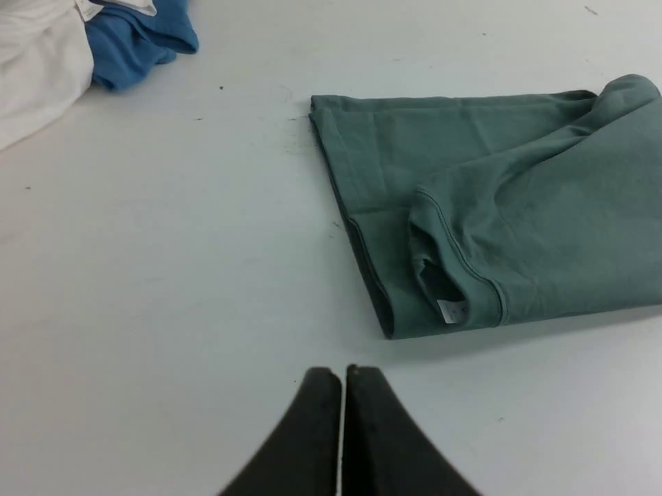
What is the depth value of the spot at pixel 552,203?
A) 18.7 inches B) 38.6 inches
Answer:
A) 18.7 inches
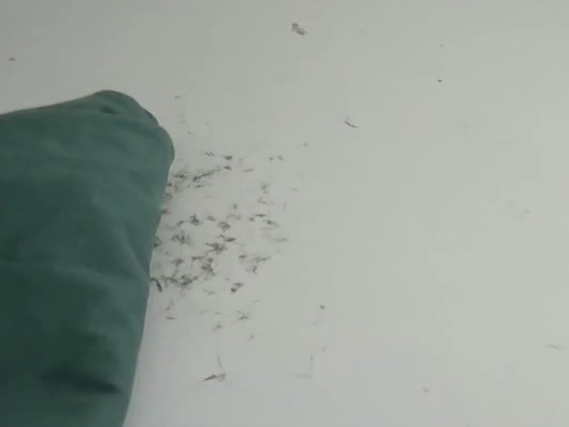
What is the depth value of the spot at pixel 273,6?
A) 25.5 inches B) 11.8 inches
Answer:
A) 25.5 inches
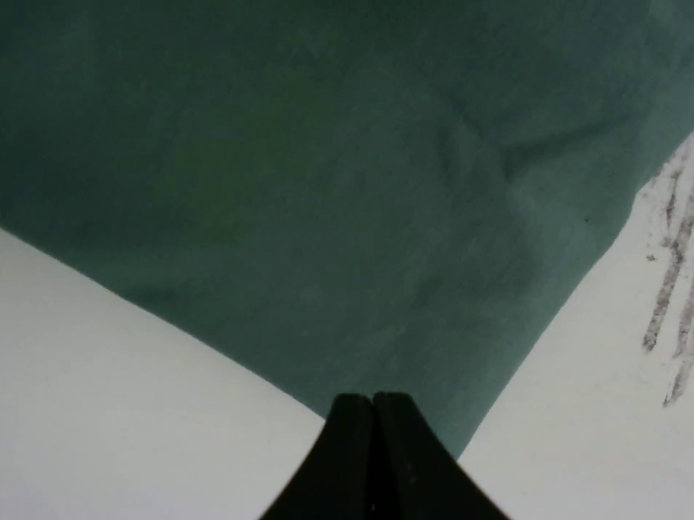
What is the depth value of the spot at pixel 622,250?
A) 17.8 inches B) 8.8 inches
Answer:
B) 8.8 inches
